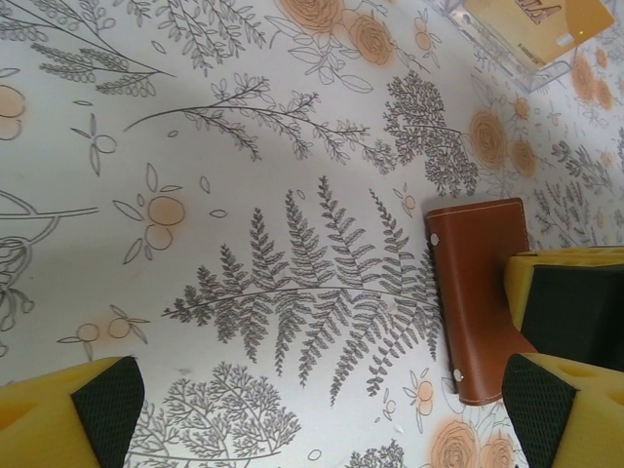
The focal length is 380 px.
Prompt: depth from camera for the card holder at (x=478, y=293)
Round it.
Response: 20 cm

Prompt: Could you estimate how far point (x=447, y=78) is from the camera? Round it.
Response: 24 cm

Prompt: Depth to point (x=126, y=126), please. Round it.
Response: 13 cm

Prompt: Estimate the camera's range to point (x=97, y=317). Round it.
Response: 12 cm

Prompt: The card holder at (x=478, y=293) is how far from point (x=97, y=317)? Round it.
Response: 18 cm

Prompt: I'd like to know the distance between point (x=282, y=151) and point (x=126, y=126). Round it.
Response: 6 cm

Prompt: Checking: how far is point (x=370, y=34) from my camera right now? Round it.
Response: 20 cm

